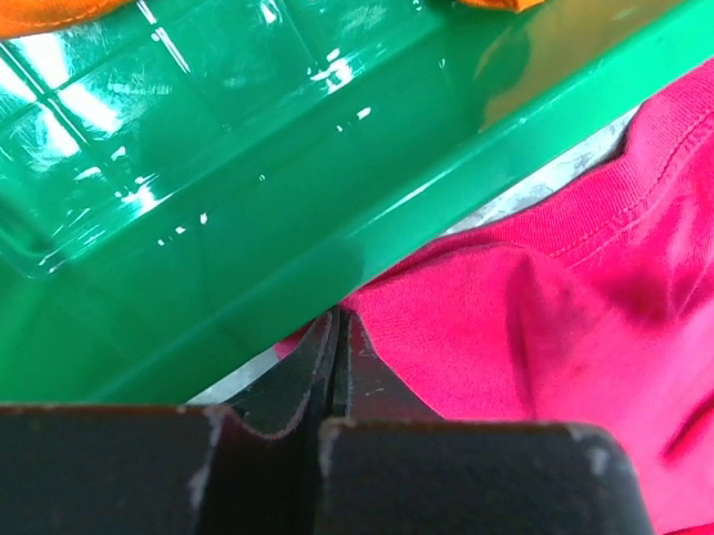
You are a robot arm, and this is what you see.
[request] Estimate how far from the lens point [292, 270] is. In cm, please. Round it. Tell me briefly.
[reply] Its depth is about 8 cm.
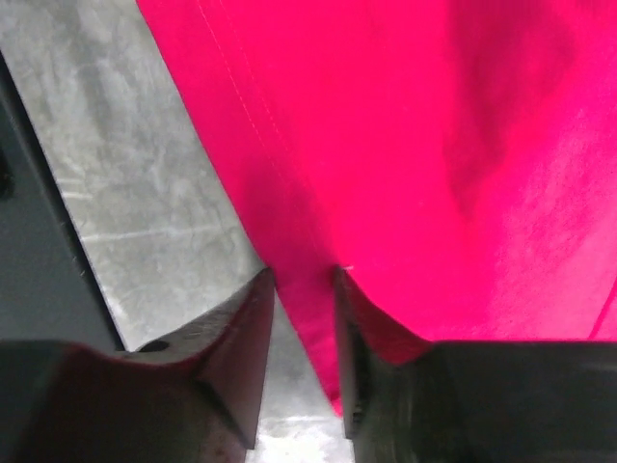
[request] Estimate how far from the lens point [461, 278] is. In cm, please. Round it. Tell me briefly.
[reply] Its depth is about 15 cm.
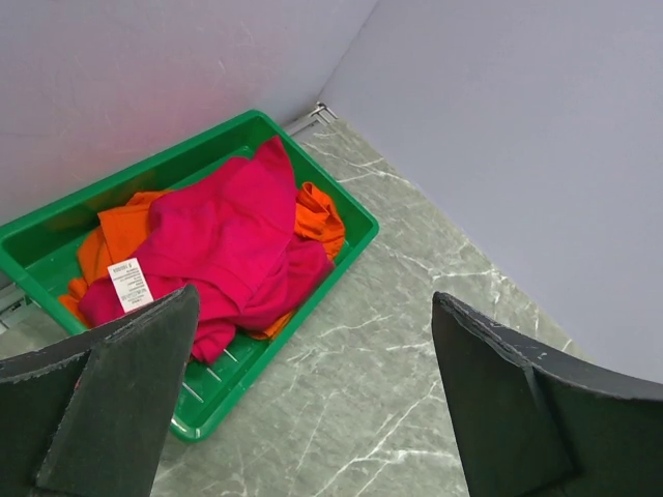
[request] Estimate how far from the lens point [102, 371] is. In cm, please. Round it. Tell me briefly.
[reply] Its depth is about 9 cm.
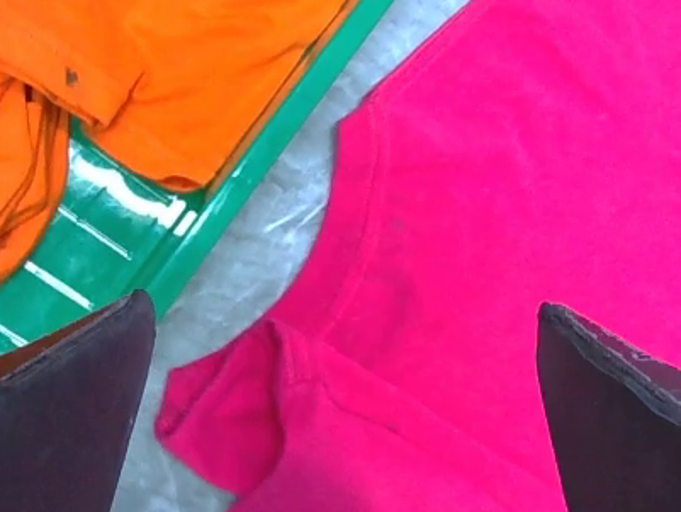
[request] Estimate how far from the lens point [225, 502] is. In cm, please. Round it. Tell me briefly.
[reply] Its depth is about 31 cm.
